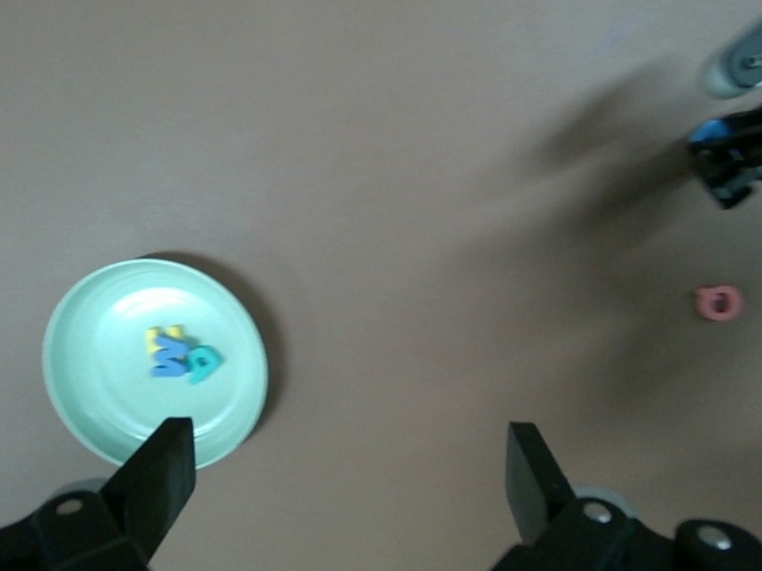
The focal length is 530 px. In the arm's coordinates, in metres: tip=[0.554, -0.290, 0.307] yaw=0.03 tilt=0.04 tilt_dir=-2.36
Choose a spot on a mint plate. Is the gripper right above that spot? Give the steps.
Mint plate: at (100, 340)
Going straight down, the gripper lands at: (383, 278)
Gap right in the image ~ -0.262 m
Gap up in the image ~ -0.054 m
Image right, in the arm's axes = (cos(yaw), sin(yaw)) = (cos(0.03), sin(0.03)) = (1.000, 0.030)
Image up, in the arm's axes = (-sin(yaw), cos(yaw)) = (-0.030, 1.000)
Move = gap right * image right + gap up * image up = -0.262 * (1.000, 0.030) + (-0.054) * (-0.030, 1.000) = (-0.260, -0.062) m
New position = tip + move = (0.554, -0.290) + (-0.260, -0.062) = (0.294, -0.352) m
Distance to move = sqrt((-0.260)**2 + (-0.062)**2) = 0.267 m
Lined up (within 0.02 m)? 0.267 >= 0.02, so no
